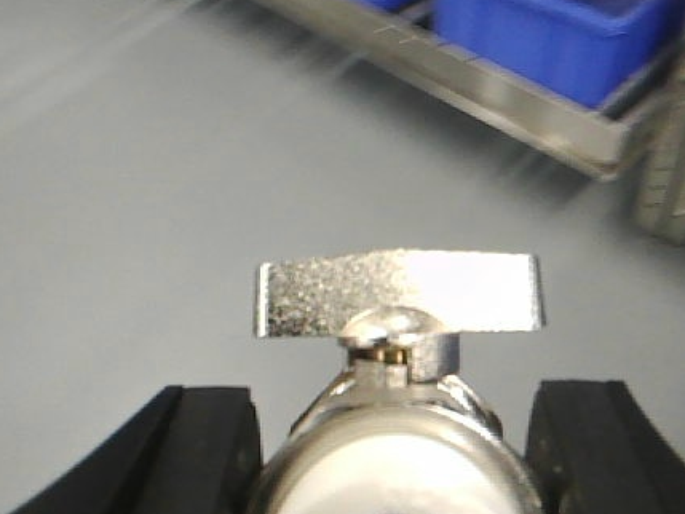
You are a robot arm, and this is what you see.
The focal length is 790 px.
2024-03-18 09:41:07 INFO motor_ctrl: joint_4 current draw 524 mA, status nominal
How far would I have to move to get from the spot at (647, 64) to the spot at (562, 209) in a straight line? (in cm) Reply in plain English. The distance is about 33 cm.
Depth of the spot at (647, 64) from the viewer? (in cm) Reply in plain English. Somewhere near 130 cm.
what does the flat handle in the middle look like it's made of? Shiny metal
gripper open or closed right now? Open, with a part between the fingers
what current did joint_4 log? Joint_4 logged a current draw of 524 mA.
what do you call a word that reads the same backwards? A palindrome
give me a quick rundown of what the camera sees A shiny silver fitting with a flat, wide handle on top sits between two black gripper fingers at the bottom of the view. Behind it is a plain grey floor, a bit blurry. At the top right there are blue bins on a low rack.
